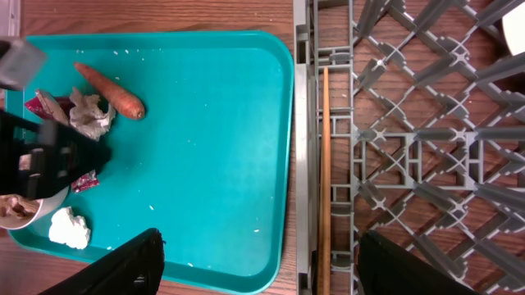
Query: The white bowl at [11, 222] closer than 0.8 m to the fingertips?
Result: yes
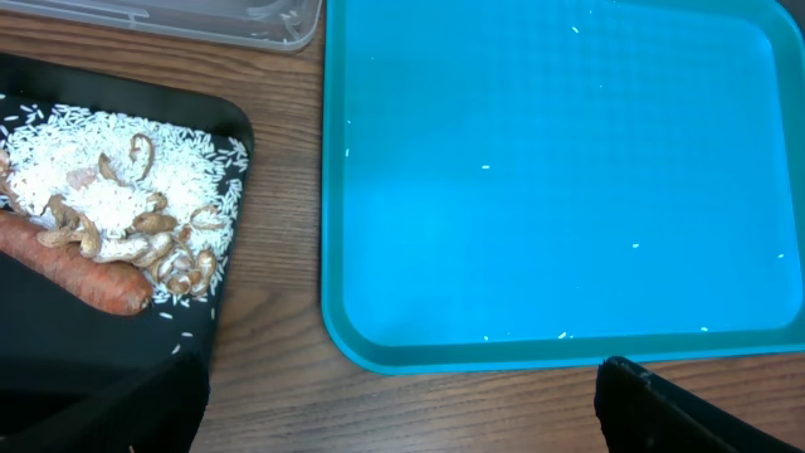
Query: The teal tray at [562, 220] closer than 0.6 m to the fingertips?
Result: yes
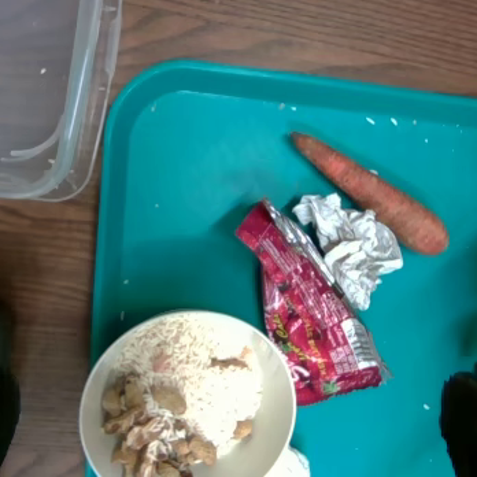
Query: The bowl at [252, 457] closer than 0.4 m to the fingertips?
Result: yes
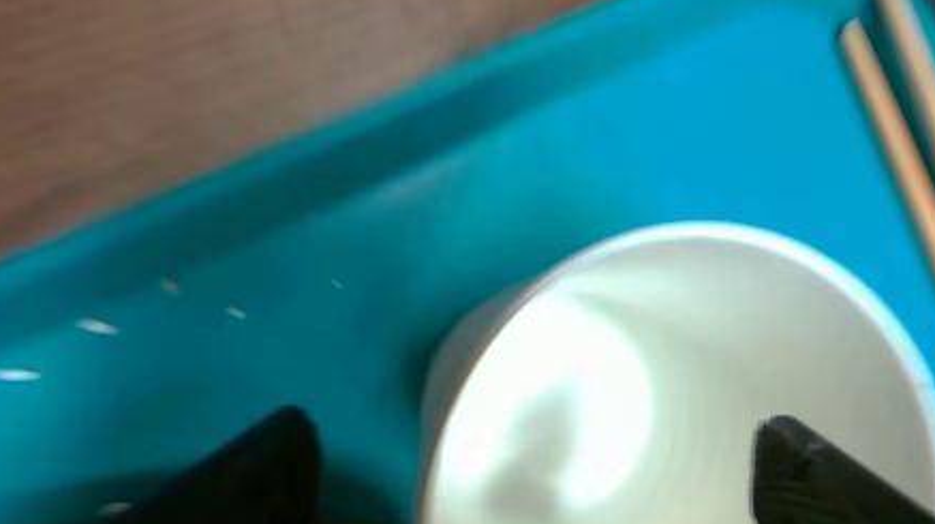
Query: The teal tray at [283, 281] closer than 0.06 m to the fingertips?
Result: no
